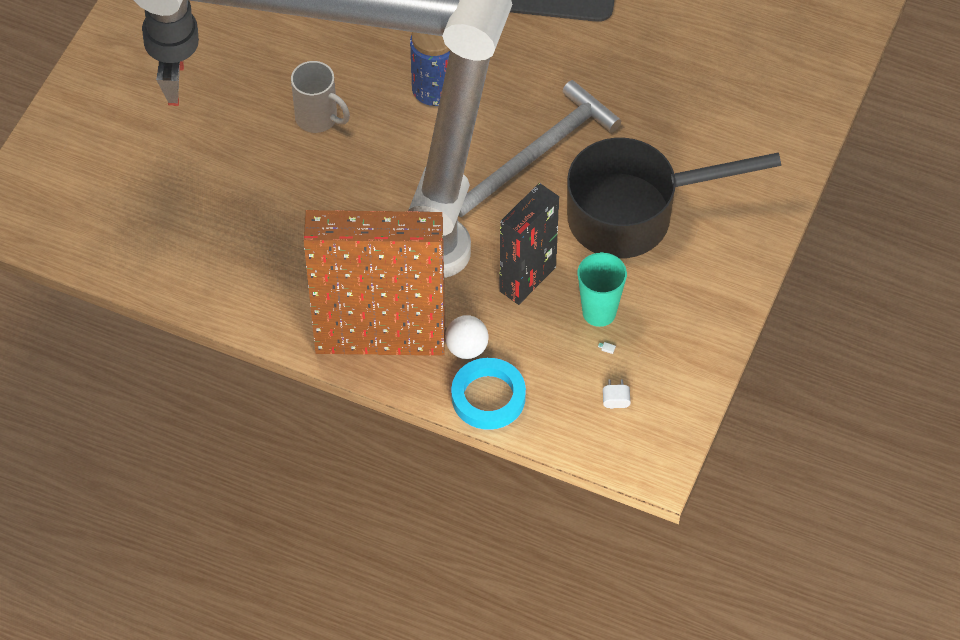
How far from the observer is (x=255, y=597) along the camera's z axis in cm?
472.1

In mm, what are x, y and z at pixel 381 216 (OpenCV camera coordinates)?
(-143, -150, 3708)

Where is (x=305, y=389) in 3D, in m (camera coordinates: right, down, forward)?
(-0.338, 0.135, 4.958)

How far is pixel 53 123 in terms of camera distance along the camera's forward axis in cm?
418.7

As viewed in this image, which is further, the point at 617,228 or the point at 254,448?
the point at 254,448

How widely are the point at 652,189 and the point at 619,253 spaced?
0.470 feet

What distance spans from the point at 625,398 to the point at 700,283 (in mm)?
258

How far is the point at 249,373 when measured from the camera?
4.977 metres

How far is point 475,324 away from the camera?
3.905 m

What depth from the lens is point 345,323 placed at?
12.711ft

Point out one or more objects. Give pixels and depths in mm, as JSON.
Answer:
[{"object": "mug", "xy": [316, 97], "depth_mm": 4097}, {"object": "pot", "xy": [633, 193], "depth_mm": 4107}]

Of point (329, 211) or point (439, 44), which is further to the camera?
point (439, 44)

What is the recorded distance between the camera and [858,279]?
5.092 meters

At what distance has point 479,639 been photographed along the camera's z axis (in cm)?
467.6

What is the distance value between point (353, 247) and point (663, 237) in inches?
23.59

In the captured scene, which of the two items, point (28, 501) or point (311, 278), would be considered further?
point (28, 501)

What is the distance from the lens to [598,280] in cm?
396.6

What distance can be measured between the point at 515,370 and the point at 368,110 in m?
0.565
